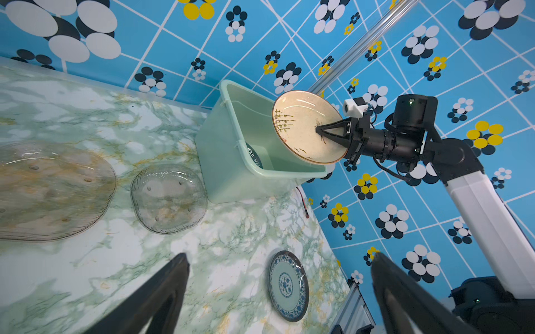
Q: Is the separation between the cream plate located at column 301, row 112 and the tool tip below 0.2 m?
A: Nope
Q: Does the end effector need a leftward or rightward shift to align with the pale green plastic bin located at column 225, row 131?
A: left
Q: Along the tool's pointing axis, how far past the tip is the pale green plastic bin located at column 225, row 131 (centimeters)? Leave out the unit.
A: 34.2
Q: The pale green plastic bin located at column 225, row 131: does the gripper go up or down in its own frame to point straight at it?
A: down
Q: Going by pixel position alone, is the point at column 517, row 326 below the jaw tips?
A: Yep
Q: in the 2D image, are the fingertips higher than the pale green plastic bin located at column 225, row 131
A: Nope
